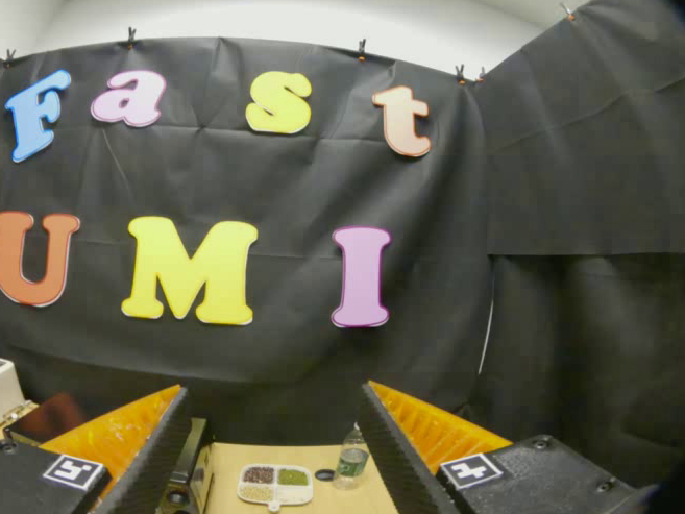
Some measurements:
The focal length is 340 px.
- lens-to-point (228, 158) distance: 33.3 inches
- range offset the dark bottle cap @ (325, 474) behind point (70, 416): 8.5 inches
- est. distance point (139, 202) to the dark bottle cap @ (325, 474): 36.6 inches
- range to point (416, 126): 39.7 inches
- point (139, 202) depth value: 30.0 inches
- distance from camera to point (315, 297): 34.6 inches
